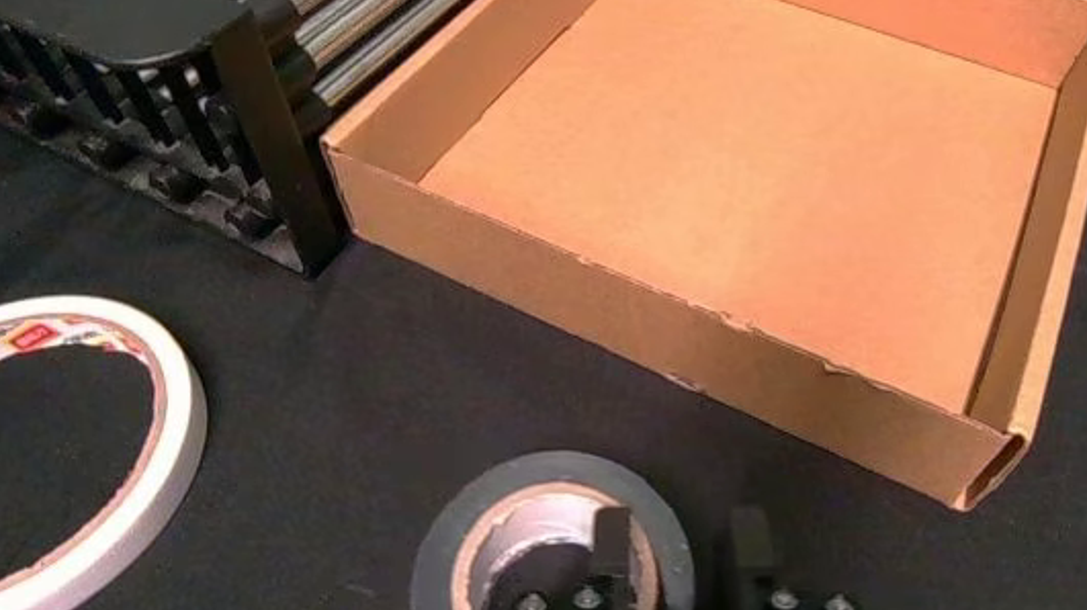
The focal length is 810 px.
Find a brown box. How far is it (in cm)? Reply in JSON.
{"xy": [762, 146], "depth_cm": 28.9}
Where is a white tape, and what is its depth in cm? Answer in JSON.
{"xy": [44, 590], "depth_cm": 17.6}
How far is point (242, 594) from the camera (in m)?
0.187
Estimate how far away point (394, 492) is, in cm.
20.5
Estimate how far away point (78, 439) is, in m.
0.210
